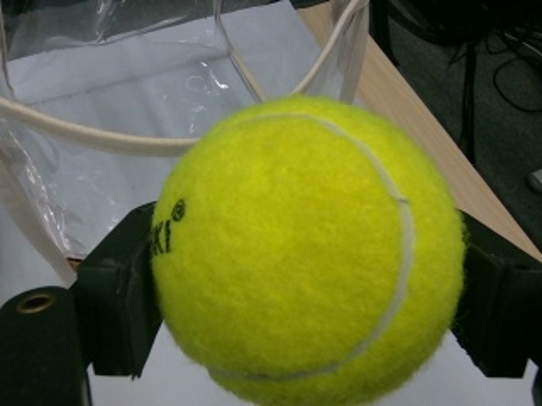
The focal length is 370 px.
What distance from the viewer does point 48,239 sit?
21.6 cm

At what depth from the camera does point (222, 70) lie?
1.412 feet

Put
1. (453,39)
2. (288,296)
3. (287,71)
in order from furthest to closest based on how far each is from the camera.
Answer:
1. (453,39)
2. (287,71)
3. (288,296)

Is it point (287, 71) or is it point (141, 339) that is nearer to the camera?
point (141, 339)

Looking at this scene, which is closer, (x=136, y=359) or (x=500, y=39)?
(x=136, y=359)

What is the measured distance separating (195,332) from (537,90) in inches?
72.21

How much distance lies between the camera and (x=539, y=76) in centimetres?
151.3

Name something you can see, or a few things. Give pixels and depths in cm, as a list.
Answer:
- yellow tennis ball [304, 254]: 6.1 cm

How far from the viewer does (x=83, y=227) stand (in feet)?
1.071

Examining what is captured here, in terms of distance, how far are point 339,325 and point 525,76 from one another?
1.845 meters

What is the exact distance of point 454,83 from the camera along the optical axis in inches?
56.09

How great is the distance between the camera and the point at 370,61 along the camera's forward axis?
50.0 cm

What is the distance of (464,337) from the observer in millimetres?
80

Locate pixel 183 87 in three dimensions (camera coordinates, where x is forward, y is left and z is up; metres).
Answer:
(0.410, 0.098, 0.130)

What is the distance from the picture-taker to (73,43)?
15.56 inches

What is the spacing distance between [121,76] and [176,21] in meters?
0.103

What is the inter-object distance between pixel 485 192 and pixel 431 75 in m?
1.160

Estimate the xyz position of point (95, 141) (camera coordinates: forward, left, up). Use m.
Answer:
(0.131, 0.063, 0.022)
